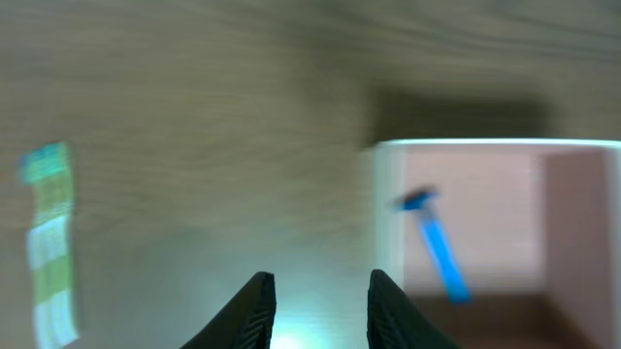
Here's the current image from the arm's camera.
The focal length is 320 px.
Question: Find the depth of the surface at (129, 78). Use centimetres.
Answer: Looks like 30.5 centimetres.

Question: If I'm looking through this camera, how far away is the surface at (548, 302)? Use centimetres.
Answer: Depth: 30.5 centimetres.

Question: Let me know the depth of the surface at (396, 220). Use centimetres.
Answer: The camera is 31.7 centimetres from the surface at (396, 220).

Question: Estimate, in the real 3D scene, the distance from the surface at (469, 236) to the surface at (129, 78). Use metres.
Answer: Roughly 0.374 metres.

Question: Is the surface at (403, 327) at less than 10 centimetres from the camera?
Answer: yes

